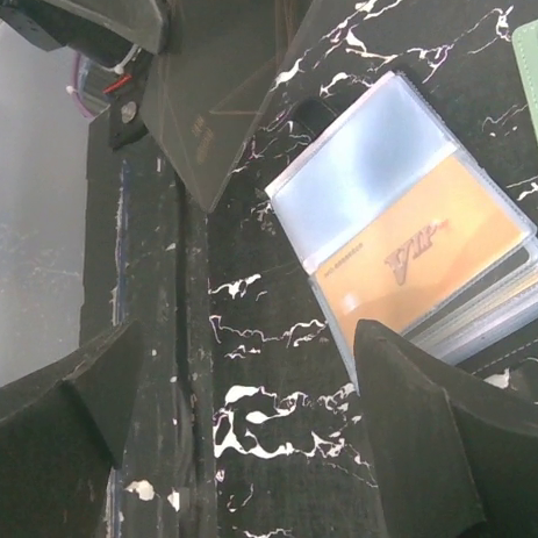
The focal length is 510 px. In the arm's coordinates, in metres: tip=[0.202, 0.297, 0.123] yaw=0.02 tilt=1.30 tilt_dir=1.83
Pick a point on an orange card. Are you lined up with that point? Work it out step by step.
Orange card: at (443, 235)
Spot straight below the gripper: (406, 366)
Error right in the picture ≈ 0.032 m
Error up in the picture ≈ 0.049 m
Picture right, in the arm's axes = (cos(yaw), sin(yaw)) = (cos(0.02), sin(0.02)) = (1.000, 0.020)
Picture up, in the arm's axes = (-sin(yaw), cos(yaw)) = (-0.020, 1.000)
Move = error right × picture right + error up × picture up = 0.032 × (1.000, 0.020) + 0.049 × (-0.020, 1.000) = (0.031, 0.050) m
New position = tip + move = (0.202, 0.297) + (0.031, 0.050) = (0.233, 0.347) m
Distance to move = √(0.031² + 0.050²) = 0.059 m
Lined up (within 0.02 m)? 0.059 ≥ 0.02, so no
